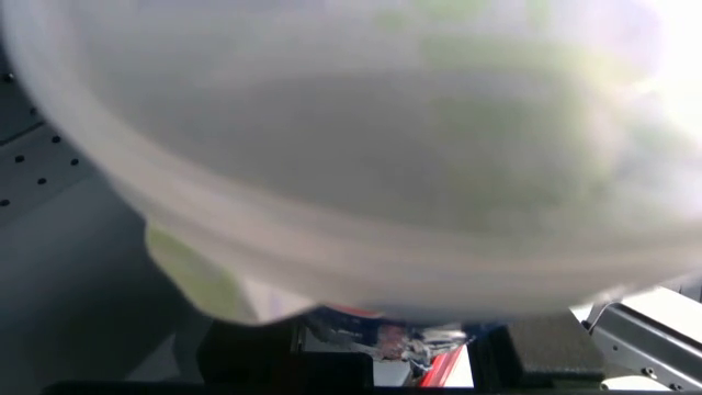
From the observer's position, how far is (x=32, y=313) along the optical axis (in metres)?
0.208

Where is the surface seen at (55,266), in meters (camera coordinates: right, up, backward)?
(-0.188, -0.039, -0.225)

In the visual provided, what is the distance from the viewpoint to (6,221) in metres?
0.237

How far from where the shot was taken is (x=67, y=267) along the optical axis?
0.226m

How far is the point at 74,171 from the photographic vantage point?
0.870 ft

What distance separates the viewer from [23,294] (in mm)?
212

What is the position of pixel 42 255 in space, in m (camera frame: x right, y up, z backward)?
(-0.199, -0.033, -0.228)

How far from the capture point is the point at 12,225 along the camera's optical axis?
0.773 feet

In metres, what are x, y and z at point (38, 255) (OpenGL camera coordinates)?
(-0.201, -0.033, -0.227)

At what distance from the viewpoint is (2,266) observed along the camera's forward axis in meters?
0.220

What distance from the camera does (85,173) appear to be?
10.45 inches

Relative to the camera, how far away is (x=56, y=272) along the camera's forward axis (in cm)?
22.3
